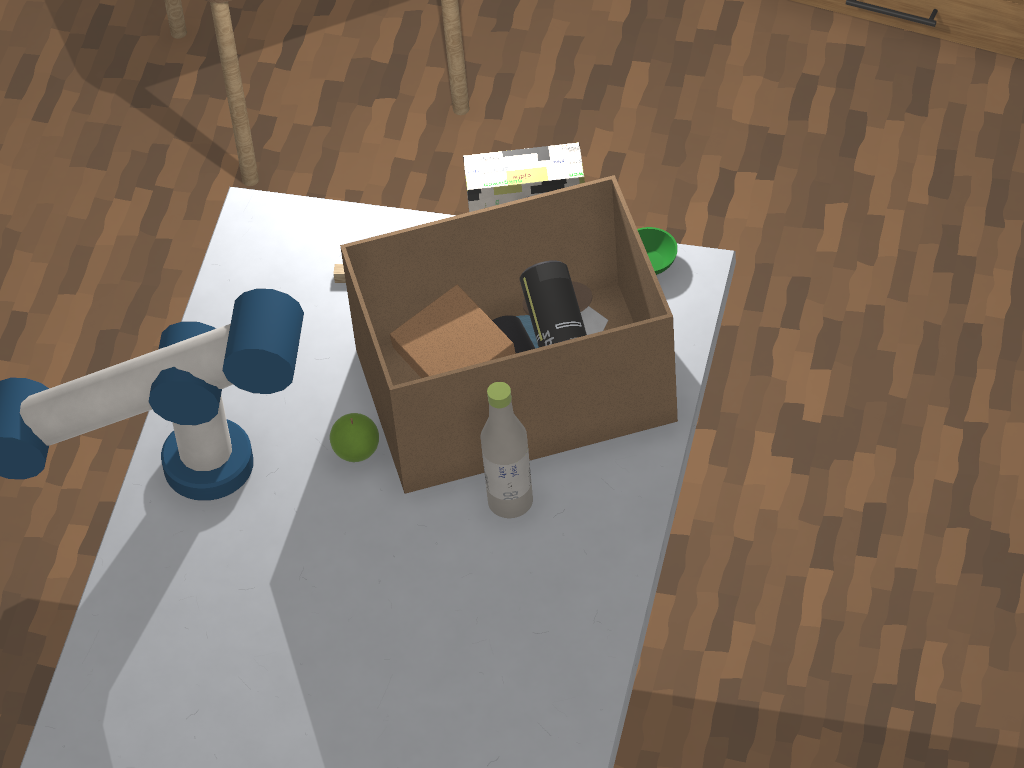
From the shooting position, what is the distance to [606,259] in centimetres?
495.1

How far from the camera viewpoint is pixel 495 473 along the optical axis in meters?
4.69

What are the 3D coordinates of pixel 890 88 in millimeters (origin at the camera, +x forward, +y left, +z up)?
(6100, -639, 499)

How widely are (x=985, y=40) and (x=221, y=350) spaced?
197.7 cm

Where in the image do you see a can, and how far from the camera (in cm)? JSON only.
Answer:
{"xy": [552, 303], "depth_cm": 476.4}

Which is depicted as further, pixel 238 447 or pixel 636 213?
pixel 636 213

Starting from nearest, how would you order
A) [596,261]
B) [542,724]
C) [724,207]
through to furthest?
[542,724] < [596,261] < [724,207]

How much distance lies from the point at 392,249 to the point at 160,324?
114.1 cm

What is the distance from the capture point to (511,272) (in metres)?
4.92

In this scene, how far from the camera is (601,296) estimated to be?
4987 mm

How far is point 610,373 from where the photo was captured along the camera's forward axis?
186.09 inches

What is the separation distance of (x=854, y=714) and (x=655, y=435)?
711mm

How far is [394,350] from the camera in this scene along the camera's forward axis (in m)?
4.95

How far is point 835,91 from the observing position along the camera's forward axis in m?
6.10

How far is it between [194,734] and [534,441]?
0.61 meters

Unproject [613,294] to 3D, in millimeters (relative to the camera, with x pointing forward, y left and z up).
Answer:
(4988, -140, 123)

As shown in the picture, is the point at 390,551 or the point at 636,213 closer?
the point at 390,551

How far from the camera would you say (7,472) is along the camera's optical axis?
4.78 metres
